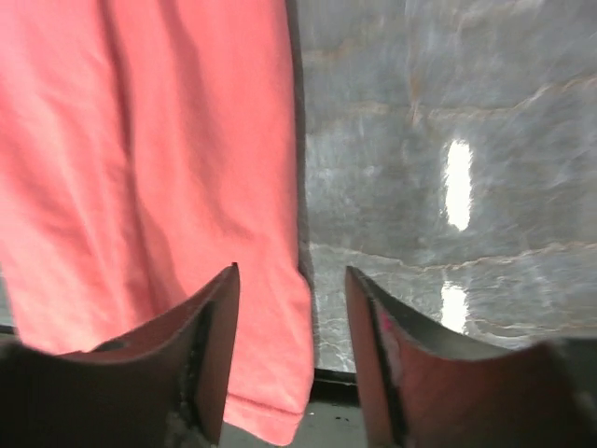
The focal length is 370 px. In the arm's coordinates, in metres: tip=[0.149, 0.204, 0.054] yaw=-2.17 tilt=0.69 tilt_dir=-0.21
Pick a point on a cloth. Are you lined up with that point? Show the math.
Cloth: at (147, 161)
Spot straight below the gripper: (319, 245)
Error right in the image ≈ -0.100 m
Error up in the image ≈ 0.043 m
Image right, in the arm's axes = (cos(yaw), sin(yaw)) = (cos(-2.17), sin(-2.17)) = (-0.564, -0.826)
Image up, in the arm's axes = (-sin(yaw), cos(yaw)) = (0.826, -0.564)
Move = error right * image right + error up * image up = -0.100 * (-0.564, -0.826) + 0.043 * (0.826, -0.564) = (0.092, 0.058) m
New position = tip + move = (0.149, 0.204) + (0.092, 0.058) = (0.241, 0.262) m
Distance to move = sqrt(0.092^2 + 0.058^2) = 0.109 m
Lined up (within 0.02 m)? 0.109 >= 0.02, so no
